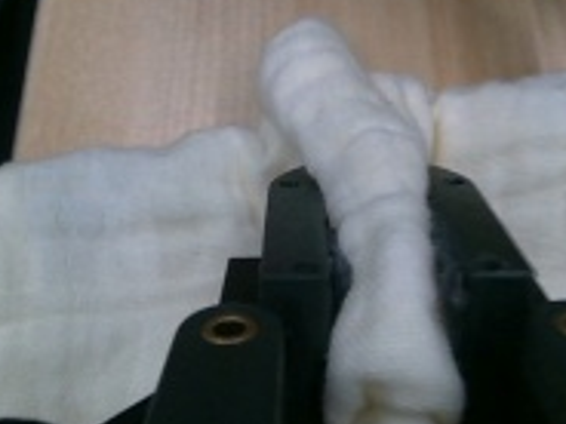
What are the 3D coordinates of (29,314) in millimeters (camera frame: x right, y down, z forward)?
(-33, 13, 90)

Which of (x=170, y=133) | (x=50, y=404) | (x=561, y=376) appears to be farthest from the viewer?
(x=170, y=133)

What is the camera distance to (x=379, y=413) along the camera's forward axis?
2.81 inches

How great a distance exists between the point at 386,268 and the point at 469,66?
0.07 metres

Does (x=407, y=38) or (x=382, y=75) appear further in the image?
(x=407, y=38)

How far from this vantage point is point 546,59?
0.414 ft

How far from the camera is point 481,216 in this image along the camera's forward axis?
80 millimetres

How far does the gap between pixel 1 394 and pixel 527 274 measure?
0.07m

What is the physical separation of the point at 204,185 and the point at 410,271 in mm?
35

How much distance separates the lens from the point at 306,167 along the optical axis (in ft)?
0.31

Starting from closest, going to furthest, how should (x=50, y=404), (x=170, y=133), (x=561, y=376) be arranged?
(x=561, y=376) → (x=50, y=404) → (x=170, y=133)

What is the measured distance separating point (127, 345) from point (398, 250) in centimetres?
3.8

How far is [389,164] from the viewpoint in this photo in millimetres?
87

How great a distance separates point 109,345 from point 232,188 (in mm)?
27

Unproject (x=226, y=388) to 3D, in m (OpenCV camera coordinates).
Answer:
(-0.005, 0.015, 0.060)

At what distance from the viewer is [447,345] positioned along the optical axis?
0.07 metres

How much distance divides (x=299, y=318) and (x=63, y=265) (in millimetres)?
37

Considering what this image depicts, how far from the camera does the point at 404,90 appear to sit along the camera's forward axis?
99 mm

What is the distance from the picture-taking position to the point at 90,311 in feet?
0.30

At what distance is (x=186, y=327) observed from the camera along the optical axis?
0.222ft

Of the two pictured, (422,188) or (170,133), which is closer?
(422,188)

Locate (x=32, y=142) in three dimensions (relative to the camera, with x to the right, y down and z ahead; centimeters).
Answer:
(-4.8, -1.3, 13.0)

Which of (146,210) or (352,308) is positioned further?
(146,210)
